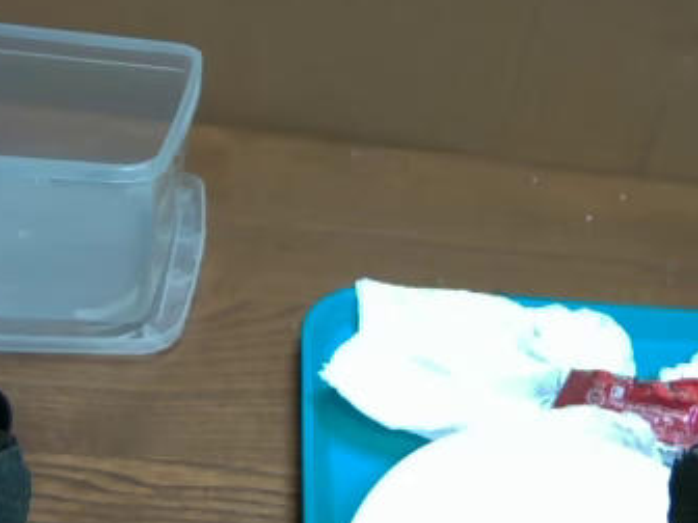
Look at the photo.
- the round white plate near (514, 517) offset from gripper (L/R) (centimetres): right: 6.7
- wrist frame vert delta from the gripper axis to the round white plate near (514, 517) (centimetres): down: 15.6
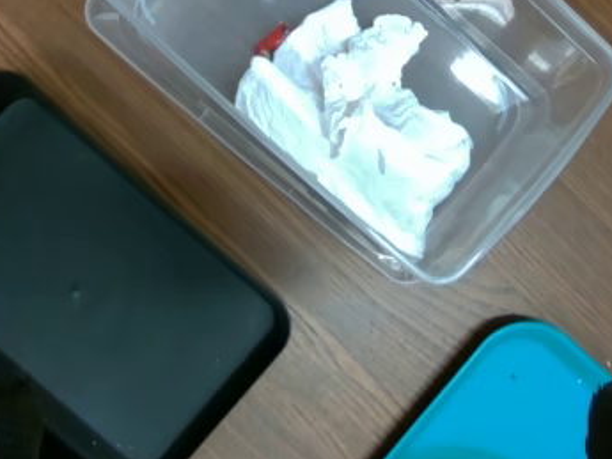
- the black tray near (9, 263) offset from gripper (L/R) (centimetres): left: 21.7
